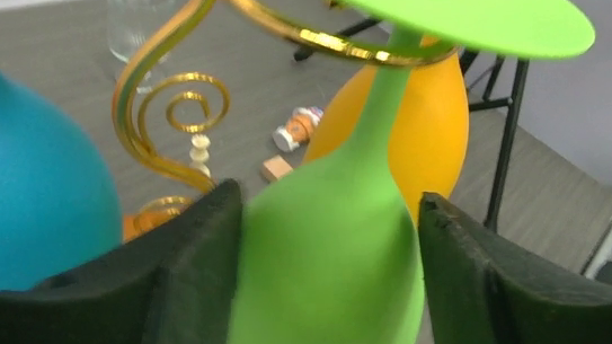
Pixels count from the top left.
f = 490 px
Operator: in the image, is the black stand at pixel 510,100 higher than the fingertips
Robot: yes
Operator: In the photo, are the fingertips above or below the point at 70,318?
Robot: above
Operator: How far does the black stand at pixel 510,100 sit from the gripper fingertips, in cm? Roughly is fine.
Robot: 44
